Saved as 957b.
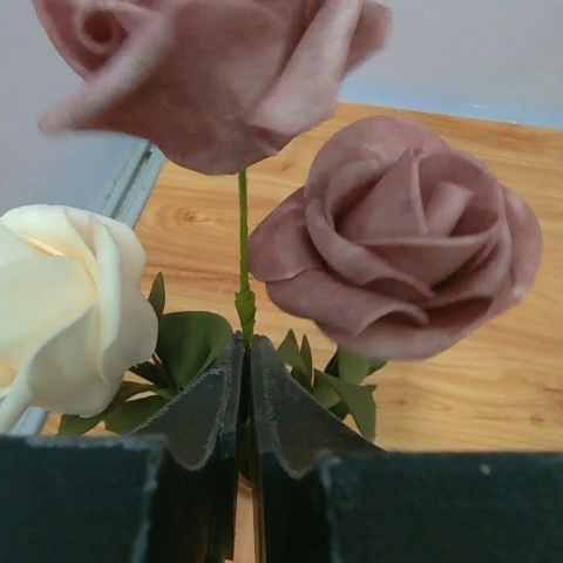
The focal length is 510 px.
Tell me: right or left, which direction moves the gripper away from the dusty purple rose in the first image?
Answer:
Left
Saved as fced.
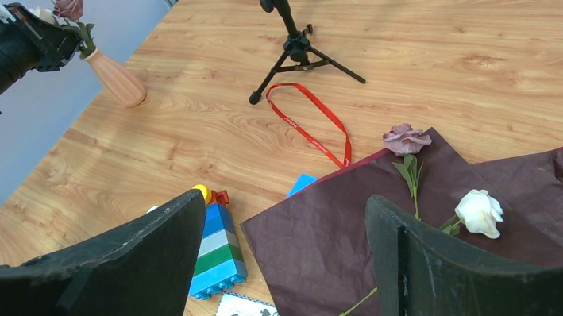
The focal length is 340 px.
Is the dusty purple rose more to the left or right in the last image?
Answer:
Right
